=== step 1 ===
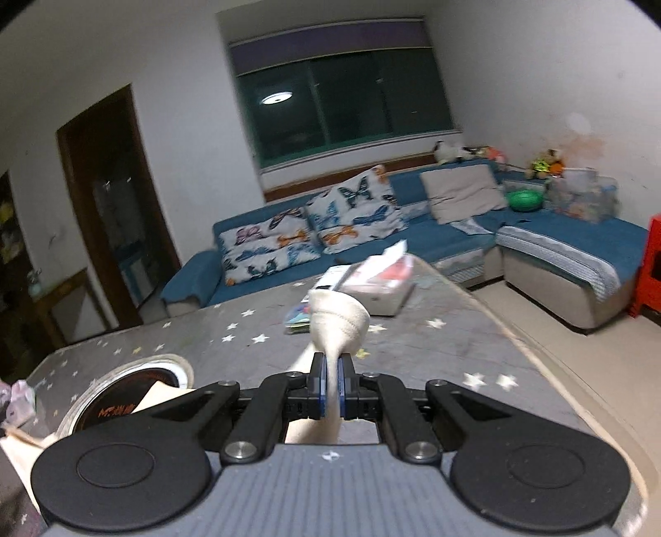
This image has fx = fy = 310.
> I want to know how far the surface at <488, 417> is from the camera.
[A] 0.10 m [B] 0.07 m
[B]
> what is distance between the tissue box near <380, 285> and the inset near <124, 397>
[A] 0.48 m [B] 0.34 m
[A]
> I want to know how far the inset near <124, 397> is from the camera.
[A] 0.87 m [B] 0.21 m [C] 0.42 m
[C]
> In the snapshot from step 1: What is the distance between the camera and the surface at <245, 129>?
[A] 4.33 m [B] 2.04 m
[B]
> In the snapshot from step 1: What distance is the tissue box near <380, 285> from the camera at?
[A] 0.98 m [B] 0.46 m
[B]
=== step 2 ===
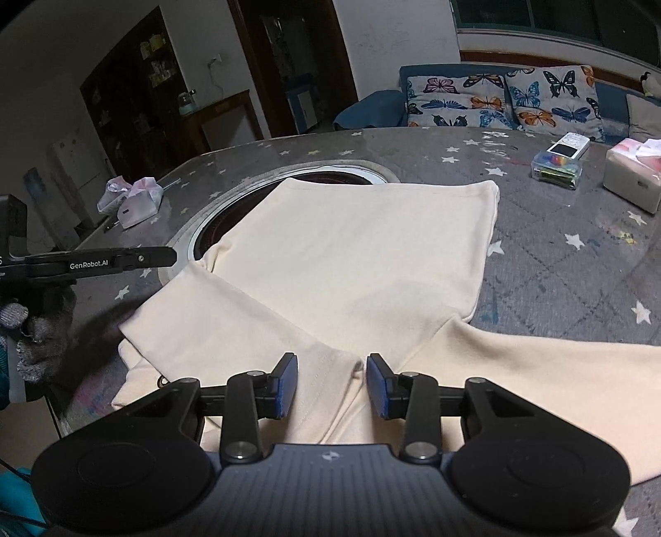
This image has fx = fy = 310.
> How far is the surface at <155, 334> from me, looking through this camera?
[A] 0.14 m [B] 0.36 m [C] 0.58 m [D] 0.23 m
[D]
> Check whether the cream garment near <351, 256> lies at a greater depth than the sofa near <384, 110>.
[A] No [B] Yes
[A]
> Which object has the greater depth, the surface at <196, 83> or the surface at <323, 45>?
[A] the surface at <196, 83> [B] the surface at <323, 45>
[B]
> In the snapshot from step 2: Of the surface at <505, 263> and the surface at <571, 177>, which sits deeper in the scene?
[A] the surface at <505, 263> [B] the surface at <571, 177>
[B]
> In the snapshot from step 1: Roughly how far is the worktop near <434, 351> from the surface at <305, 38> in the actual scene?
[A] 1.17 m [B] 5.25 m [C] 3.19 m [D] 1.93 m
[C]
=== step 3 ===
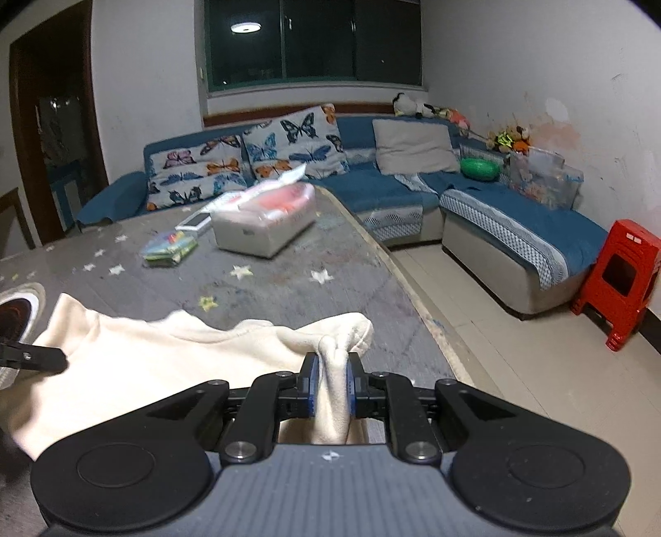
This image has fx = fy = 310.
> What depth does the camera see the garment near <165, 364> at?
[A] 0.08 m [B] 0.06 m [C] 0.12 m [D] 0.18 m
[D]
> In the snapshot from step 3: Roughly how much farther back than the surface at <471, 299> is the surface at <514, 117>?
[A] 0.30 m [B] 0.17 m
[A]
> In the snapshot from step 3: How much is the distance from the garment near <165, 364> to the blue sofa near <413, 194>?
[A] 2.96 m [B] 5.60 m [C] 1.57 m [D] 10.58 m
[C]
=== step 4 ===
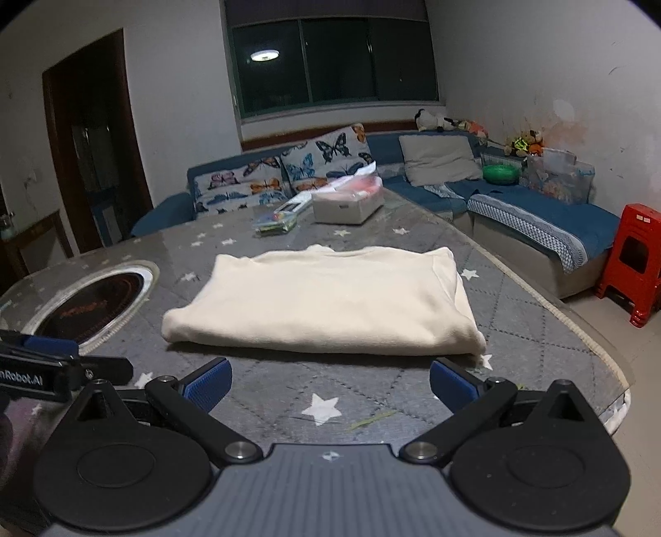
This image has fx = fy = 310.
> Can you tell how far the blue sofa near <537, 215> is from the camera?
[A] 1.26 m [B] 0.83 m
[A]
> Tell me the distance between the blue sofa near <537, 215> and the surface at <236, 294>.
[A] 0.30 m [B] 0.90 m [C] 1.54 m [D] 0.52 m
[C]
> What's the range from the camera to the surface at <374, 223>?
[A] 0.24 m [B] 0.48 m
[B]
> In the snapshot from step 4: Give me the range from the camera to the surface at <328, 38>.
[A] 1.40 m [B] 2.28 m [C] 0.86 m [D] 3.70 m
[B]
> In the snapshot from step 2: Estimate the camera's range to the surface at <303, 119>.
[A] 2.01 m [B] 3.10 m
[B]
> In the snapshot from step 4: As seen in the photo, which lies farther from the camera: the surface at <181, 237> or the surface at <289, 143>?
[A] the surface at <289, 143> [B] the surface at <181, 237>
[A]
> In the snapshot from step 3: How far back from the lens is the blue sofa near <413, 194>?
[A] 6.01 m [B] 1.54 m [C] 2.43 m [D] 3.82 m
[B]
